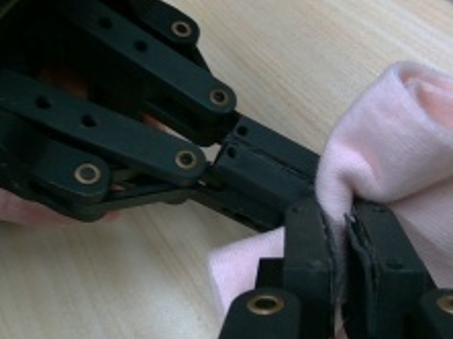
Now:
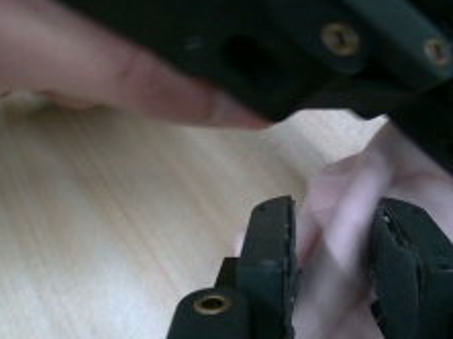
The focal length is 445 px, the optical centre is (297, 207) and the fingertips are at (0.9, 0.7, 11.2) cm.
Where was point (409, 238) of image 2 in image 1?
[370, 239]
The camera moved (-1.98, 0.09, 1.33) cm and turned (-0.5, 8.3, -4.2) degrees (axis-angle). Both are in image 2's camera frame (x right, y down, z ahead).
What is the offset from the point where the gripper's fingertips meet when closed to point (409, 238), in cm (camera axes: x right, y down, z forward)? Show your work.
In image 1: (370, 239)
Lens distortion: small
With the camera's turn undone = (370, 239) rotated by (0.5, -8.3, 4.2) degrees = (303, 238)
Shift in x = 303 - 409 = -106 px
Pixels from centre = 303 - 297 = 6 px
Depth = (focal length * move right - pixels from centre * move ahead) / shift = (445 * (-1.98) - 6 * 1.33) / (-106) = (-881.1 - 7.98) / (-106) = -889.08 / (-106) = 8.4 cm
Right of the camera = (x - centre x) * depth / focal length = (409 - 297) * 8.4 / 445 = 2.1 cm
Down from the camera = (y - centre y) * depth / focal length = (238 - 207) * 8.4 / 445 = 0.6 cm
Offset = (right, down, depth) - fingertips = (2.1, 0.6, 8.4) - (0.9, 0.7, 11.2) = (1.2, -0.1, -2.8) cm
Is that point where the fingertips would close? maybe
